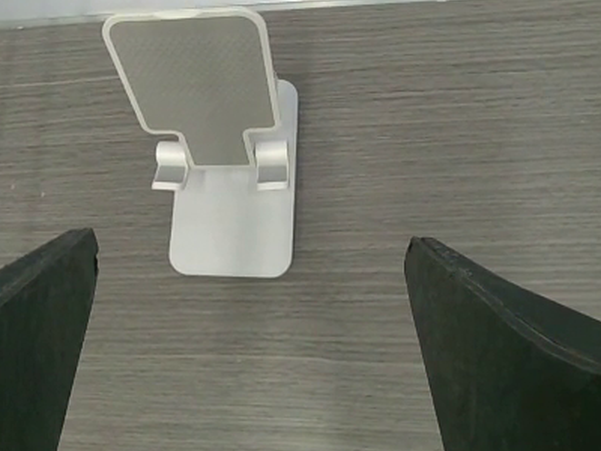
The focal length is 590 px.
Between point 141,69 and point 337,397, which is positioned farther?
point 337,397

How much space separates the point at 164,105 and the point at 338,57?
0.123 meters

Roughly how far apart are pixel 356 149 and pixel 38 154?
189 mm

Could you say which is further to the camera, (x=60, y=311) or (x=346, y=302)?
(x=346, y=302)

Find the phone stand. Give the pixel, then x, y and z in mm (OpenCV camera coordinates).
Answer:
(206, 104), at (-41, -52, 250)

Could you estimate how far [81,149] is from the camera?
0.338 meters

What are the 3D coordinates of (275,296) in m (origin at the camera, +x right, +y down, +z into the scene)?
(-0.013, 0.037, 0.310)

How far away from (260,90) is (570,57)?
0.183 m

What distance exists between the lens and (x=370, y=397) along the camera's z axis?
29.7 cm

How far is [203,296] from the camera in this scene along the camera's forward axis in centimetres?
31.4

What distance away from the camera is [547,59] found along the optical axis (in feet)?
1.053

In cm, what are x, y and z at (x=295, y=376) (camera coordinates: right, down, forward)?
(-0.3, 7.5, 30.2)

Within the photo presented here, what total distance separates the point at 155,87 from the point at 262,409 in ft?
0.544

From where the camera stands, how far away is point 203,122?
0.854ft

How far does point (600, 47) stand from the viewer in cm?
32.0

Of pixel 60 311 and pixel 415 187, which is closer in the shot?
pixel 60 311

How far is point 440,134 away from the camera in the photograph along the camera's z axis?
0.319m

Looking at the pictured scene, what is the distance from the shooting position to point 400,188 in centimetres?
31.5
